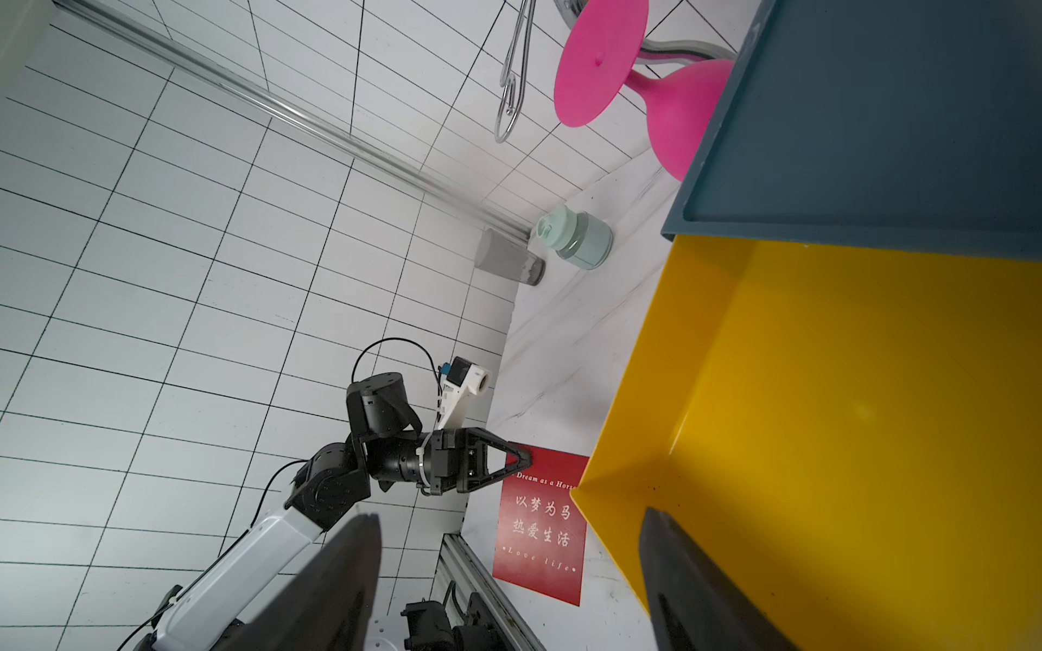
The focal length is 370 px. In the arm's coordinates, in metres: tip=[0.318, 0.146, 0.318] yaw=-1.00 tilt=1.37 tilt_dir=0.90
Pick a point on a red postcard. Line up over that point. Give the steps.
Red postcard: pixel (540, 536)
Going straight down, the gripper lands at: (821, 592)
Offset right in the image ~ -0.266 m
Offset up in the image ~ 0.078 m
Image right, in the arm's axes = (cos(yaw), sin(yaw)) = (cos(-1.00), sin(-1.00)) = (0.540, -0.841)
Image up, in the arm's axes = (-sin(yaw), cos(yaw)) = (0.841, 0.540)
Move = offset right * image right + offset up * image up = -0.266 * (0.540, -0.841) + 0.078 * (0.841, 0.540) = (-0.078, 0.266) m
New position = tip + move = (0.318, 0.146) + (-0.078, 0.266) = (0.240, 0.412) m
Distance to move = sqrt((-0.078)**2 + 0.266**2) = 0.277 m
Lined up to begin with (within 0.02 m)? 0.277 >= 0.02, so no
